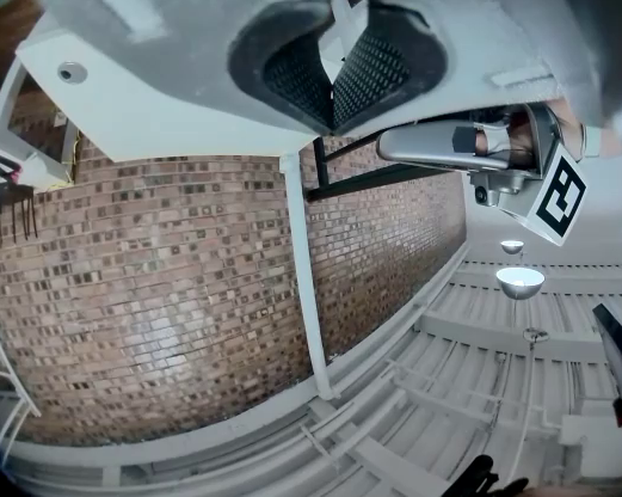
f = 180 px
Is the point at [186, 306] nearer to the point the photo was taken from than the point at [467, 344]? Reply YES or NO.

YES

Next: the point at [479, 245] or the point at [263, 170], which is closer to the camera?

the point at [263, 170]

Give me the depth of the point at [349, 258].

1.50 metres

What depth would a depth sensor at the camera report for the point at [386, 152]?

0.12 metres

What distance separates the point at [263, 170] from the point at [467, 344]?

2.97 metres

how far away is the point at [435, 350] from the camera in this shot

1.89 metres

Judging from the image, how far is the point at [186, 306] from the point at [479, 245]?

5.84 metres

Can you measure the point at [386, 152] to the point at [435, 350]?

2.72 metres

